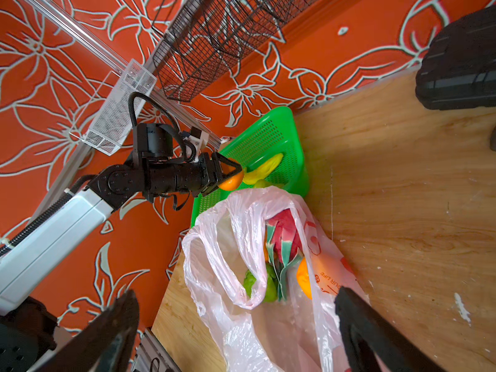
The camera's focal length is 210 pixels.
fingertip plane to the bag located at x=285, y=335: 6.2 inches
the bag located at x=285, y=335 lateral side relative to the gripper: Right
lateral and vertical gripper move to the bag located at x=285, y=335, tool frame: Right: 3.5 inches and down: 12.6 inches
